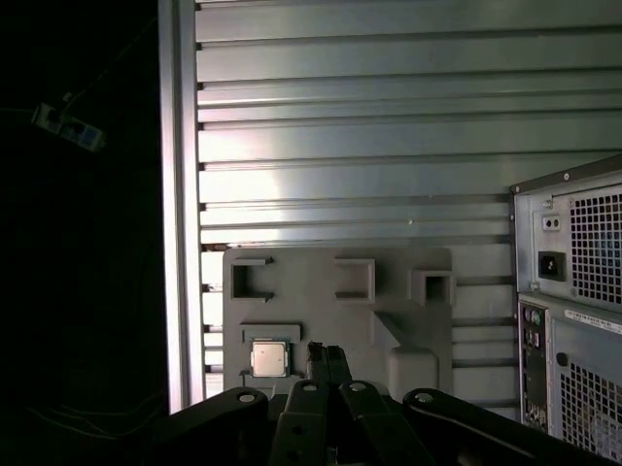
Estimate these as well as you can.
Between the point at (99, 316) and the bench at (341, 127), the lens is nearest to the bench at (341, 127).
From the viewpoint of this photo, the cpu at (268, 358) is 35.7 centimetres away.
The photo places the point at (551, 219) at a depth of 32.6 centimetres.
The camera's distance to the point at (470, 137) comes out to 36.9 centimetres.
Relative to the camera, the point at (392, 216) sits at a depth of 37.2 centimetres.
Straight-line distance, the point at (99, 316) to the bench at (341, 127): 117.2 centimetres.
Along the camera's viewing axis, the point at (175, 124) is 38.0 centimetres out.
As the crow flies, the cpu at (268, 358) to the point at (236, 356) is 3.4 centimetres.
